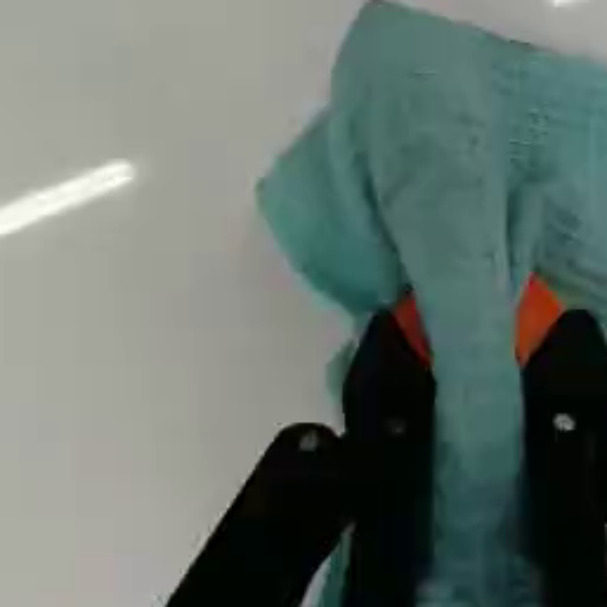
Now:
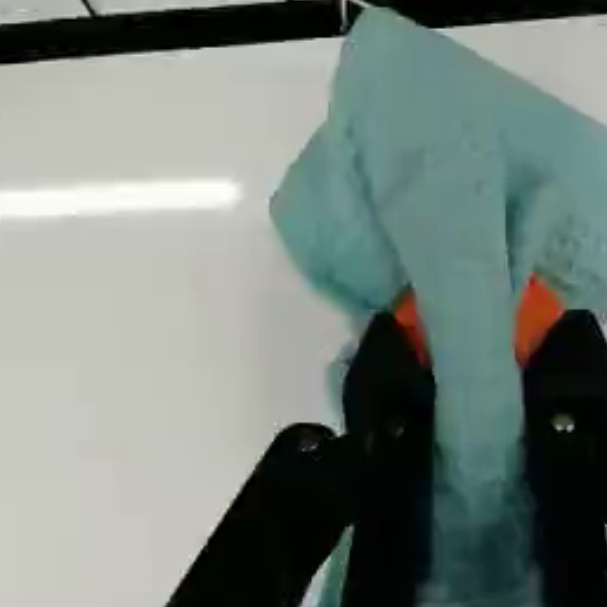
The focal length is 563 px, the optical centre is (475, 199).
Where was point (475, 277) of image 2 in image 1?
moved
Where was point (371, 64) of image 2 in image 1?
moved
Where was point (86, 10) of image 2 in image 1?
out of view
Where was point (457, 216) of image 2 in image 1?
moved
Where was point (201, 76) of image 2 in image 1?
out of view
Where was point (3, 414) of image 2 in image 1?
out of view
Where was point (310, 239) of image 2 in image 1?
moved
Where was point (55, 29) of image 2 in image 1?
out of view
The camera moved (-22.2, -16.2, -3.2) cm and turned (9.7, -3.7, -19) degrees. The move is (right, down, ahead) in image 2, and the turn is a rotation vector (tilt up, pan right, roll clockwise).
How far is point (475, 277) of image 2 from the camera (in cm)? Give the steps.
Same point in image 1: it moved, so can't triangulate
Depth ≈ 11.7 cm
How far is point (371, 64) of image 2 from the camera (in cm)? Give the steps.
Same point in image 1: it moved, so can't triangulate
Depth ≈ 14.4 cm
